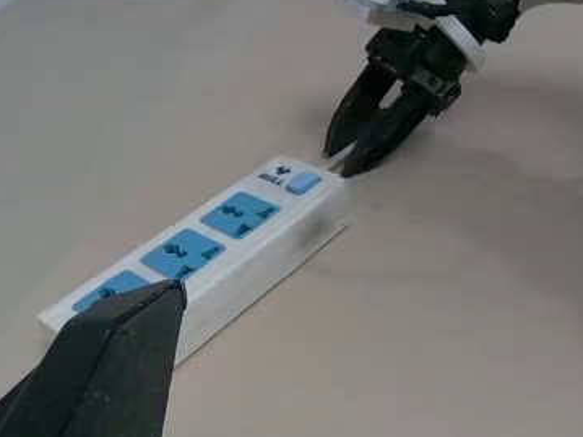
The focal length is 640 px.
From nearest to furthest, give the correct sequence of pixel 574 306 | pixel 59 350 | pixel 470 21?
pixel 59 350 → pixel 574 306 → pixel 470 21

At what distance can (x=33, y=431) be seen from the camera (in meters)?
0.063

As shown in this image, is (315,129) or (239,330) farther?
(315,129)

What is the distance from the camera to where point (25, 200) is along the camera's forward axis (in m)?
0.463

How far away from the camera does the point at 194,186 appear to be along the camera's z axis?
44.5 centimetres

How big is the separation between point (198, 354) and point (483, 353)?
138 mm

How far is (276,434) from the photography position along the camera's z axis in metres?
0.274

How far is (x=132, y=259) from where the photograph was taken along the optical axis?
0.346 m

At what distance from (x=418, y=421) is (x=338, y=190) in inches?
5.83

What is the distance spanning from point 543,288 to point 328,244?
0.399 feet

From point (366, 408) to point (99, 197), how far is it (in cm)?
25.8

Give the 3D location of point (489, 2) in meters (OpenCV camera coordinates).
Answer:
(0.127, -0.138, 0.409)

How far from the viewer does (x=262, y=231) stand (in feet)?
1.126

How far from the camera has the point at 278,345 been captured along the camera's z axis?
1.037ft

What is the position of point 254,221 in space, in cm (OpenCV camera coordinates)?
(-2.0, 0.2, 35.2)

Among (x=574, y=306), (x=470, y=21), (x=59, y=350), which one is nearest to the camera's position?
(x=59, y=350)

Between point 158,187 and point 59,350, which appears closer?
point 59,350

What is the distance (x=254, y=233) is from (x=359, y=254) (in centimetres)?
6.3

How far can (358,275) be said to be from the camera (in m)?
0.349

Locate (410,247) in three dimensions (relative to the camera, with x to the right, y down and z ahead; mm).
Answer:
(67, 17, 360)

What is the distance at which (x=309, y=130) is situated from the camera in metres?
0.481

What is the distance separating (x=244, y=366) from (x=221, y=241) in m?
0.070

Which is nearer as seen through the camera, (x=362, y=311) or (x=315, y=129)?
(x=362, y=311)
